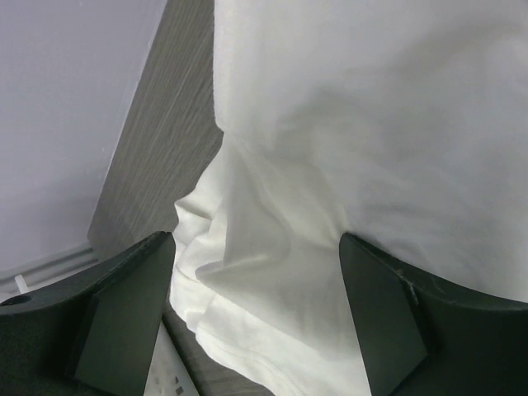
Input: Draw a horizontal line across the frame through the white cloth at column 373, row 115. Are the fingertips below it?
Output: yes
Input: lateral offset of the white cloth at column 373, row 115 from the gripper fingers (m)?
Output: 0.042 m right
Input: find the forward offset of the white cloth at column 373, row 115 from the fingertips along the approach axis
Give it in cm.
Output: 1.4 cm
